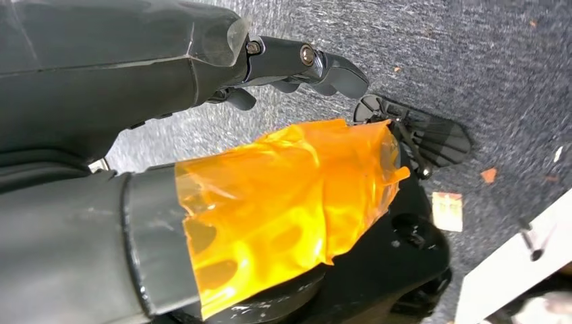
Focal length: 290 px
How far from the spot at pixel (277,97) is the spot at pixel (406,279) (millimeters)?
around 601 millimeters

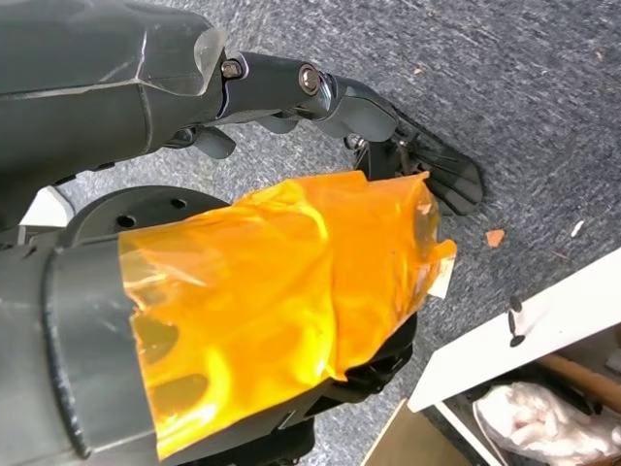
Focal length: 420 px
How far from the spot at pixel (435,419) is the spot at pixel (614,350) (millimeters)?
around 304 millimeters

